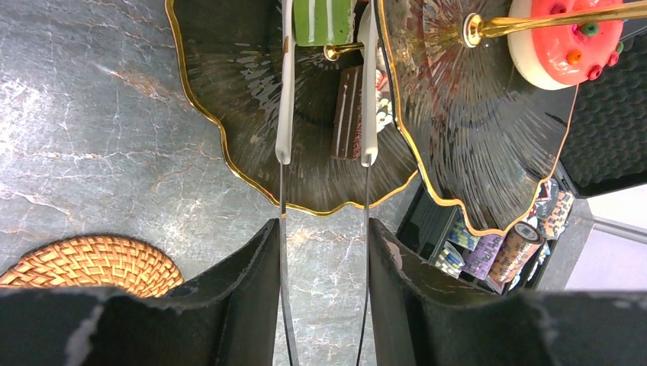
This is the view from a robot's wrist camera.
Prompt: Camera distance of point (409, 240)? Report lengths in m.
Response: Roughly 0.347 m from the viewpoint.

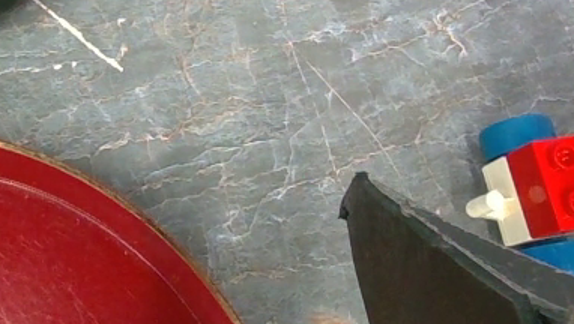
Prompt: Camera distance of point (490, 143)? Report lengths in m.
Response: Roughly 0.276 m from the viewpoint.

